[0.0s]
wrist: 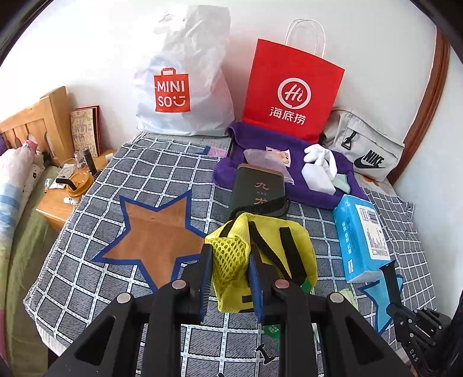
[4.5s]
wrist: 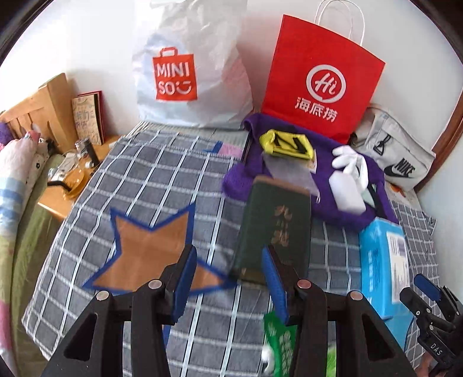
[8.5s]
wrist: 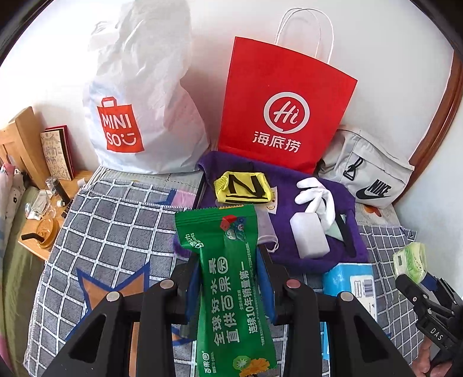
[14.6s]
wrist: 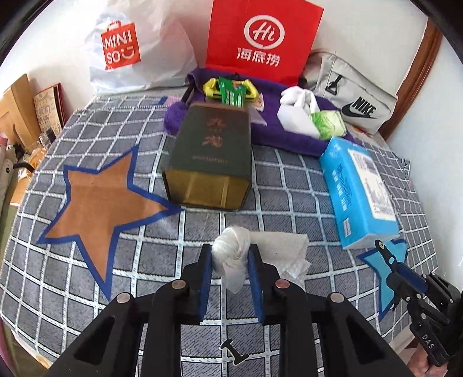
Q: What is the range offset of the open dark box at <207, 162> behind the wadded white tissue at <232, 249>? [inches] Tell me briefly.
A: Approximately 2.0 inches.
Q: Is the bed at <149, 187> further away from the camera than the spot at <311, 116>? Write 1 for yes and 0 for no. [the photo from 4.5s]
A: 0
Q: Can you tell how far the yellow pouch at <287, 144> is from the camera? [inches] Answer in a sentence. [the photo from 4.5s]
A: Its depth is about 13.1 inches.
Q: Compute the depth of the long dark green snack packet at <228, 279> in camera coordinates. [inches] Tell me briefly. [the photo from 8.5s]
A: About 3.5 inches.
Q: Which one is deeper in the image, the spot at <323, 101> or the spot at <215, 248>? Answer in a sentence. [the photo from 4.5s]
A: It's the spot at <323, 101>.
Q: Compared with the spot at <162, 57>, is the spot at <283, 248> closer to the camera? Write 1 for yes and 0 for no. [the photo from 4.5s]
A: 1
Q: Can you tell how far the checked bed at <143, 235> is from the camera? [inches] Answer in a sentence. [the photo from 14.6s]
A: The camera is 6.6 inches from the checked bed at <143, 235>.
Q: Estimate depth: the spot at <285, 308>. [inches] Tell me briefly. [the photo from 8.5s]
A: Approximately 2.4 inches.
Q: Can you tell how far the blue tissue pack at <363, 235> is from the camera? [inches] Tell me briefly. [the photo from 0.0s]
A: About 9.3 inches.
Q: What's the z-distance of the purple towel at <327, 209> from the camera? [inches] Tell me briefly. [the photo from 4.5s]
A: Around 9.7 inches.
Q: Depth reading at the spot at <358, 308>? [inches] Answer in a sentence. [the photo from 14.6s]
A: It's about 6.0 inches away.
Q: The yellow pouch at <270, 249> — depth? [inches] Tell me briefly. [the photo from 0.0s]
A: 5.1 inches, roughly.
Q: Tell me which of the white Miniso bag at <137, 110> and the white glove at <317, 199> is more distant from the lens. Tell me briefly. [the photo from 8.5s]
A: Farther: the white glove
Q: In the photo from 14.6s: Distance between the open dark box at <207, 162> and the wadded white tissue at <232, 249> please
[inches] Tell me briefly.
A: Just about 3.1 inches.
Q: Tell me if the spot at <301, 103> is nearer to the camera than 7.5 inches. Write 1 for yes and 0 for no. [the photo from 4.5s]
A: 0
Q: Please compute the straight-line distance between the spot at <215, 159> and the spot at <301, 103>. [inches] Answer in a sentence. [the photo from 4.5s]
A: That's roughly 8.7 inches.
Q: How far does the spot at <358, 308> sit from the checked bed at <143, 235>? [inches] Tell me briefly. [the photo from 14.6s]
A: Roughly 10.9 inches.
